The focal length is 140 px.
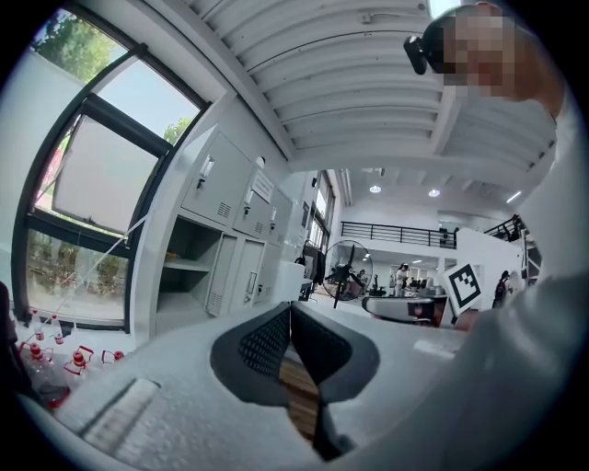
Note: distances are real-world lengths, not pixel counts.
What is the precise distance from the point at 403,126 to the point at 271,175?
1.685m

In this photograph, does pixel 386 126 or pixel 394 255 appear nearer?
pixel 386 126

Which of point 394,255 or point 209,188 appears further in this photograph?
point 394,255

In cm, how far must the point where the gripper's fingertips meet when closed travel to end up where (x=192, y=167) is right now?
66.5

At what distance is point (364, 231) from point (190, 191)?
6469 millimetres

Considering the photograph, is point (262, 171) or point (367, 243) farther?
point (367, 243)

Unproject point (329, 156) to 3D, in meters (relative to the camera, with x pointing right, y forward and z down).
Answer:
(0.488, 1.653, -1.013)

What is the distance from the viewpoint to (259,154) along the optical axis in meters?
1.433

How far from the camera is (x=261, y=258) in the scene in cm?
61.0

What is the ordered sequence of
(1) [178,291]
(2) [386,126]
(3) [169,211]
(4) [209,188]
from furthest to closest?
(2) [386,126] > (1) [178,291] > (4) [209,188] > (3) [169,211]

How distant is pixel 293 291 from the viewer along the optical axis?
1.392 metres

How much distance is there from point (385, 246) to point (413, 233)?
142.4 cm

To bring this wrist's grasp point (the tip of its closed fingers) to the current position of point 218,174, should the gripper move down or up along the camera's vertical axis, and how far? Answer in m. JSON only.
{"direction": "up", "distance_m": 0.346}

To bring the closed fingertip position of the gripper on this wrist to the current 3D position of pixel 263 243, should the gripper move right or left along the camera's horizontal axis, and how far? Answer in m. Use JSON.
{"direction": "left", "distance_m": 0.140}

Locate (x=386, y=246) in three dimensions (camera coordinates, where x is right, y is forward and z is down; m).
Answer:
(4.054, 5.299, 0.521)

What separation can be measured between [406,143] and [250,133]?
1.789 meters

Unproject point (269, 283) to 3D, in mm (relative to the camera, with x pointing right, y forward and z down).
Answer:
(-188, 1069, 400)

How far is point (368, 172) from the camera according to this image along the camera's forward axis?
4.638m

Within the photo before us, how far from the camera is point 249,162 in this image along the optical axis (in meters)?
0.759

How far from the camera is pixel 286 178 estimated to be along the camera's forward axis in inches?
79.32

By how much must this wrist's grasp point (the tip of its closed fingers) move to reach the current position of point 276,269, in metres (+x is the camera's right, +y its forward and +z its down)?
(-0.146, 1.056, 0.248)

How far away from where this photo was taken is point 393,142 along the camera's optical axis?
127.3 cm

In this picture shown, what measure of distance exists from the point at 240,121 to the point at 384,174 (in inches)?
199.77

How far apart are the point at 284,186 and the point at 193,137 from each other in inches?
53.92

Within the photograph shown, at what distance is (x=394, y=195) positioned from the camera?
16.584 ft

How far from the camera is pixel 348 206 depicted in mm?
6295

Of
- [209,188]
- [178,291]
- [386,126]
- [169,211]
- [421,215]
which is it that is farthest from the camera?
[421,215]
